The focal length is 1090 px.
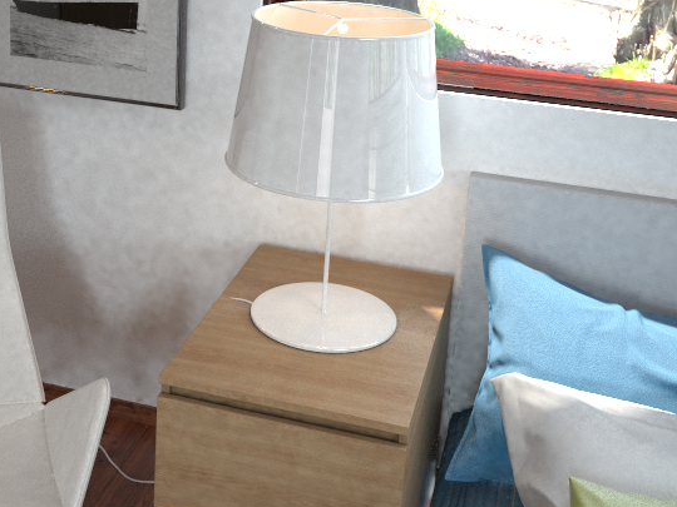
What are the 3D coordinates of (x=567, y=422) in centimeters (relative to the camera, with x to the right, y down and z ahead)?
(37, 27, 195)

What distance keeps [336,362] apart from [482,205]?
507 mm

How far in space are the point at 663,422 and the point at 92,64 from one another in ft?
4.44

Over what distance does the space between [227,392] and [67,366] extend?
0.96 meters

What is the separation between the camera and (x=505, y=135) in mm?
2286

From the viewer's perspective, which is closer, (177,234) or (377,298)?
(377,298)

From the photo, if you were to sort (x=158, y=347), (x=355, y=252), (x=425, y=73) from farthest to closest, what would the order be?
1. (x=158, y=347)
2. (x=355, y=252)
3. (x=425, y=73)

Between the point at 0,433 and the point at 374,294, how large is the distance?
771 millimetres

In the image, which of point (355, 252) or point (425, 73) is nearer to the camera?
point (425, 73)

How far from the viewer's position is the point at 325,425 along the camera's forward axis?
1.91 m

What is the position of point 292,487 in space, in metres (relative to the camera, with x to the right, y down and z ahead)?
(-0.08, 0.38, 1.94)

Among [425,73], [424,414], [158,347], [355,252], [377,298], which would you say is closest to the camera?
[425,73]

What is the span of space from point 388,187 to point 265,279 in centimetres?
51

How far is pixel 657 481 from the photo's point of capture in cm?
184

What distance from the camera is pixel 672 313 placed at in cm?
231

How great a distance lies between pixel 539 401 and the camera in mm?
2008

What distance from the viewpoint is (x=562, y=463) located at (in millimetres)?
1911

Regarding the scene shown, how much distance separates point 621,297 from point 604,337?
9.6 inches

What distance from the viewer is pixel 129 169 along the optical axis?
251 cm

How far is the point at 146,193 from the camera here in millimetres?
2522

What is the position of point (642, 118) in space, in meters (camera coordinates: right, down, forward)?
(0.60, -0.27, 2.21)

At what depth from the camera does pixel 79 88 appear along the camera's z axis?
7.97ft

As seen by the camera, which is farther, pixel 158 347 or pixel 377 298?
pixel 158 347
